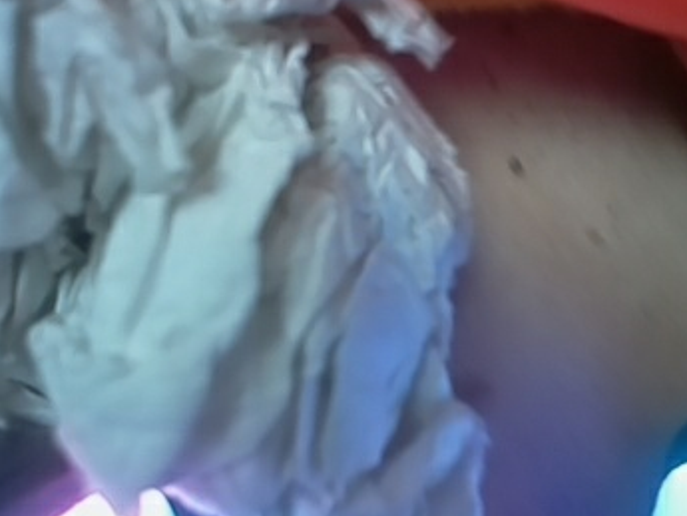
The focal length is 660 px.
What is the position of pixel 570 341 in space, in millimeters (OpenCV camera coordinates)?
(26, 10, 75)

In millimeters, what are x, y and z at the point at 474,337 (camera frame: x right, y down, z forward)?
(15, 9, 76)

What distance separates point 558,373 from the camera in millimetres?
75

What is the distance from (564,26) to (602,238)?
0.026 m

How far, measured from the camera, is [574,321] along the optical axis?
0.075 metres

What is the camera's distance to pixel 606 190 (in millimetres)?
75

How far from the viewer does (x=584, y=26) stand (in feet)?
0.251

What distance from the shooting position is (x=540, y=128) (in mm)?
77

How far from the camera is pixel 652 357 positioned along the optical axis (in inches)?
2.90

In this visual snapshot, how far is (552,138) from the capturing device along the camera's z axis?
76mm

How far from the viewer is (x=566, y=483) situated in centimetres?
7.5

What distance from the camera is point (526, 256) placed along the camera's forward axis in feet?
0.250

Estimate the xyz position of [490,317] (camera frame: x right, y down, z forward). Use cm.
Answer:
(1.7, 0.7, 7.6)
